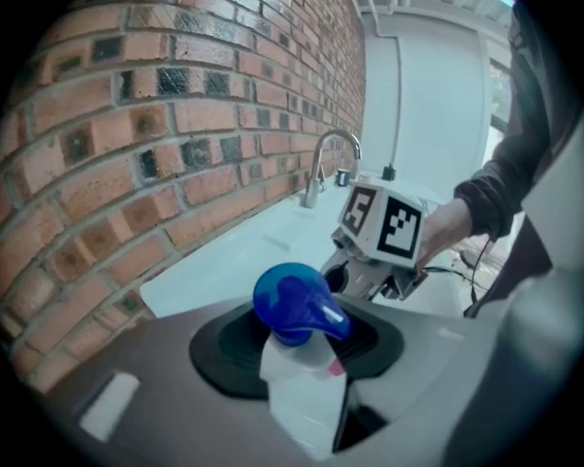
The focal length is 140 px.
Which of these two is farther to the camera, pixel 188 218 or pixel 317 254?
pixel 317 254

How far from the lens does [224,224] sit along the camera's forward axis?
288 mm

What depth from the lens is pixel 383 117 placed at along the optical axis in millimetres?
1038

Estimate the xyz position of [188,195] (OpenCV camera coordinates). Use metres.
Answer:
(-0.178, -0.064, 0.200)

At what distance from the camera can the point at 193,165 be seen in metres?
0.188

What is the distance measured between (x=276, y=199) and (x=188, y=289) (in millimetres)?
325

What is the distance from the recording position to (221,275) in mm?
256

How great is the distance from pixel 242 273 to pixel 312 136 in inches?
20.55

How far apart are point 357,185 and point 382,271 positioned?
3.95 inches

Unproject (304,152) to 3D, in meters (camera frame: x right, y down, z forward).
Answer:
(0.046, -0.294, 0.455)

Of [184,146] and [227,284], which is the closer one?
[184,146]

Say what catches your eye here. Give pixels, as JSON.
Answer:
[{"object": "white soap dispenser", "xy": [302, 403]}]

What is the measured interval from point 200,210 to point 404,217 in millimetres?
301

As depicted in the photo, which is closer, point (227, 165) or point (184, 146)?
point (184, 146)

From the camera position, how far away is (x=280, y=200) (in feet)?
1.438

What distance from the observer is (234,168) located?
0.852 feet

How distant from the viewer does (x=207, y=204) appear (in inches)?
9.37

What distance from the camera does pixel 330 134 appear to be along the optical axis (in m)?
0.320
